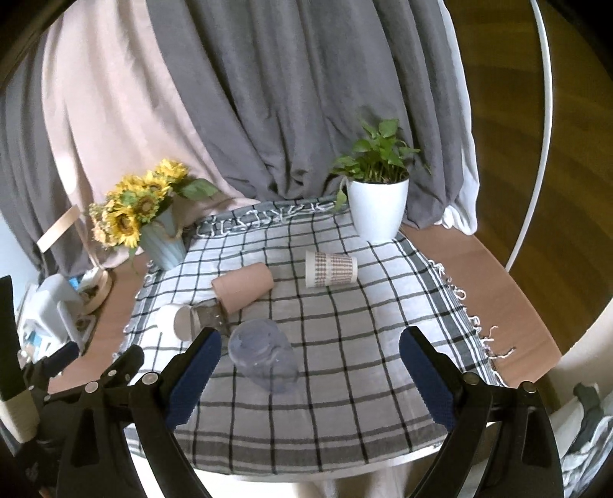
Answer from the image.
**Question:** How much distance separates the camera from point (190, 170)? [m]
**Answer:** 0.54

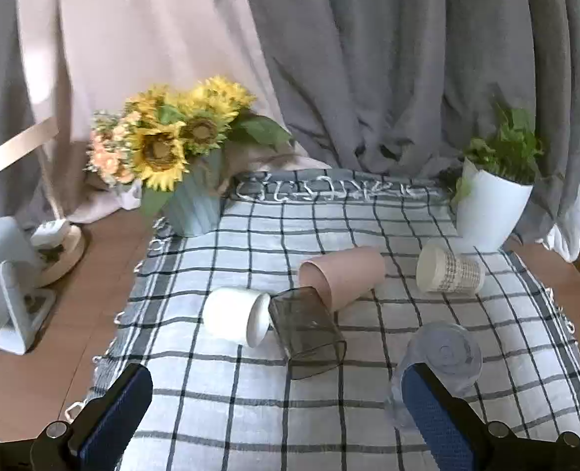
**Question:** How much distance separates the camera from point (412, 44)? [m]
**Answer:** 0.43

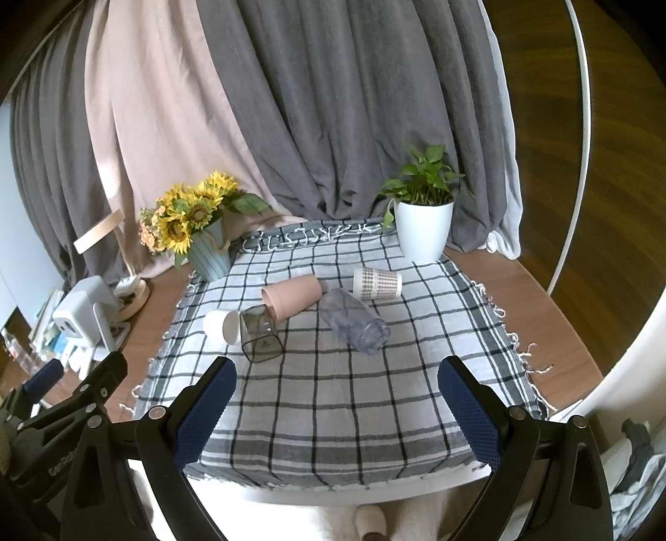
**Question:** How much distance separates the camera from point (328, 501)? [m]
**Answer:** 0.26

